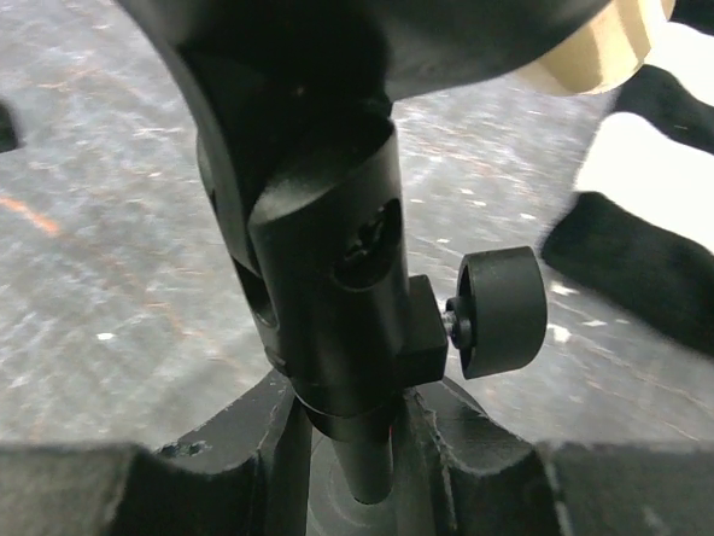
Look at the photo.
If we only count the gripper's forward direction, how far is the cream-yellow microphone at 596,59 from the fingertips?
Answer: 10 mm.
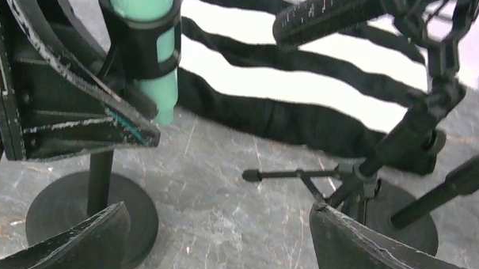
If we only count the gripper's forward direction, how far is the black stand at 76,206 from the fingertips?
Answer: 97 mm.
